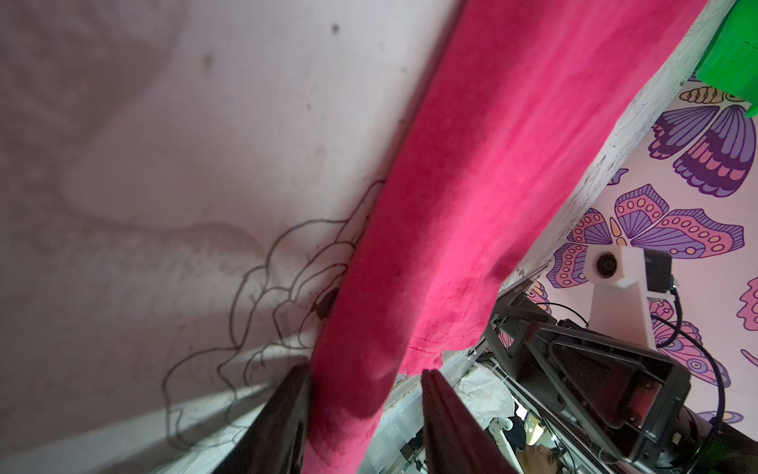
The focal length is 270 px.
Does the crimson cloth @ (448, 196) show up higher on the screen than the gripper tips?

yes

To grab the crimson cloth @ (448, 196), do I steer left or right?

right

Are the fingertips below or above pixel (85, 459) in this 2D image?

above

